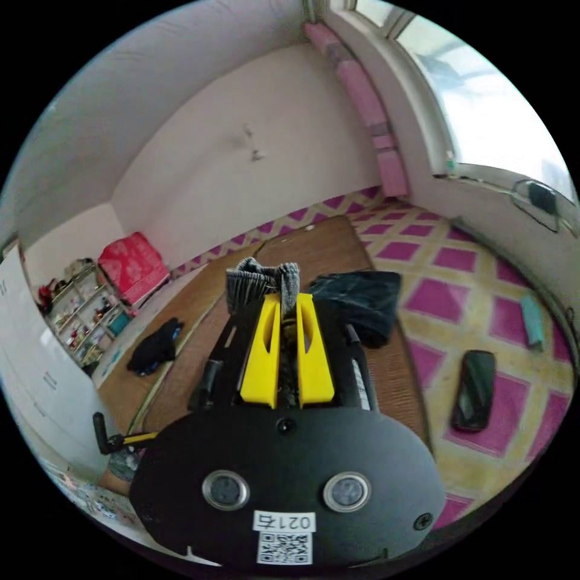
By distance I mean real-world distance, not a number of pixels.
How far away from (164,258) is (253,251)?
224.3 centimetres

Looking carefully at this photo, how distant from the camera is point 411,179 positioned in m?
1.157

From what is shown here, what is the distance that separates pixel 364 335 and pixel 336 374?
0.442 metres

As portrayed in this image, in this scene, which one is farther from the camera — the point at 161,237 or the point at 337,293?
the point at 161,237

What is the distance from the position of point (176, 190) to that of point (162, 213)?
0.559 m

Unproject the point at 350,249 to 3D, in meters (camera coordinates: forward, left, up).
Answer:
(1.038, -0.369, 0.285)

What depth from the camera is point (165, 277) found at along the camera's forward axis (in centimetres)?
278.2

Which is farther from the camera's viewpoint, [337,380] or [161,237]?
[161,237]

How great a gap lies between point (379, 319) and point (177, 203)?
2.996 metres

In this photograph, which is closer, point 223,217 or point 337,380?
point 337,380

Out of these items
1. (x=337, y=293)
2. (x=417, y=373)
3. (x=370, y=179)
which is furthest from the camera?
(x=370, y=179)

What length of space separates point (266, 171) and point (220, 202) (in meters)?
0.771

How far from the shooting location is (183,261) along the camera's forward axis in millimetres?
2731

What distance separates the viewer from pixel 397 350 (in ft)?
1.283

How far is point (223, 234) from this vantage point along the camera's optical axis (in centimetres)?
233.1

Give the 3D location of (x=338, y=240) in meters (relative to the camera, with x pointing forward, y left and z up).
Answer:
(1.237, -0.351, 0.408)

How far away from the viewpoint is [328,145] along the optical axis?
1476 millimetres

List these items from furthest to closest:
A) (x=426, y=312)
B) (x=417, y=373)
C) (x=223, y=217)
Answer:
(x=223, y=217)
(x=426, y=312)
(x=417, y=373)

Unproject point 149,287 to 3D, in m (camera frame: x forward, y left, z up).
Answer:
(2.467, 2.575, 0.121)

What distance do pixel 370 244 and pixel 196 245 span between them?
2.609 m

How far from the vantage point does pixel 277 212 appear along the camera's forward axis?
2.045 metres

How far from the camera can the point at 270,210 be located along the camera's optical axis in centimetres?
204.5

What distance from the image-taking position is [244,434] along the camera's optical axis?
42 mm
